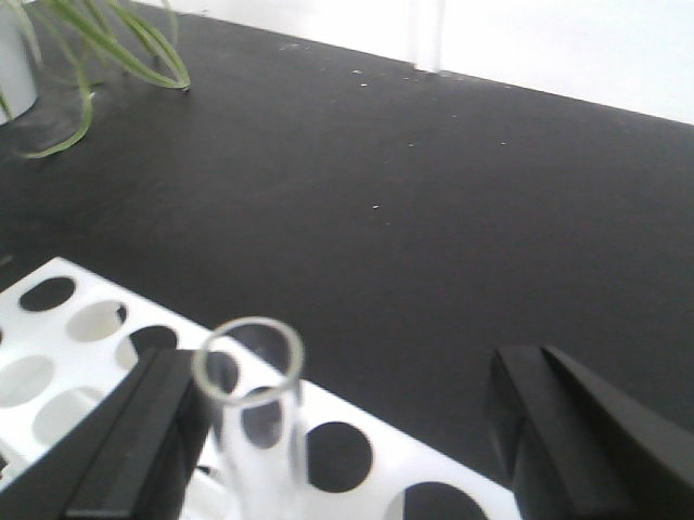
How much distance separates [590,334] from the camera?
335 millimetres

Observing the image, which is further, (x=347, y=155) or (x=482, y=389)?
(x=347, y=155)

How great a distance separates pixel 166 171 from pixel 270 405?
0.435 m

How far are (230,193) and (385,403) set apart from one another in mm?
242

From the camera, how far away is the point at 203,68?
67.8 cm

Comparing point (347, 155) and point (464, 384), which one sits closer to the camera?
point (464, 384)

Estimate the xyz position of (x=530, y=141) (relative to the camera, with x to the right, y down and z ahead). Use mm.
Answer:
(173, -97, 516)

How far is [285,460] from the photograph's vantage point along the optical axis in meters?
0.101

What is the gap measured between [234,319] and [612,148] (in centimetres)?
38.0

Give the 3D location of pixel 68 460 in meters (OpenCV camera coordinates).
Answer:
(-0.039, 0.030, 0.074)

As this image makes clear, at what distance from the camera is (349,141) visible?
0.525 m

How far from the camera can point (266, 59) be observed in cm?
69.8

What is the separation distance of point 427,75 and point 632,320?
396 millimetres

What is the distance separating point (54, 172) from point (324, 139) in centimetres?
25.0

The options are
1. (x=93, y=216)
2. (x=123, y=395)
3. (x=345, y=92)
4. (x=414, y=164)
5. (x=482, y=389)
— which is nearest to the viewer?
(x=123, y=395)

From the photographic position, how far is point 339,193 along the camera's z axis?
1.505ft

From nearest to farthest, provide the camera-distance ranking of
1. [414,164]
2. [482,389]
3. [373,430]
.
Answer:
[373,430], [482,389], [414,164]

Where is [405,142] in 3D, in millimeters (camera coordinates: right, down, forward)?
(54, -97, 521)

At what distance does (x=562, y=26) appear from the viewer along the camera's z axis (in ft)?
1.801

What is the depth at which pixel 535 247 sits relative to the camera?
398 millimetres

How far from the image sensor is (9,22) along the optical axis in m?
0.543

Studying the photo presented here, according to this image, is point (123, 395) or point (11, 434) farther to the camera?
point (11, 434)

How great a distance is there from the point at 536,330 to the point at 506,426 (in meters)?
0.255
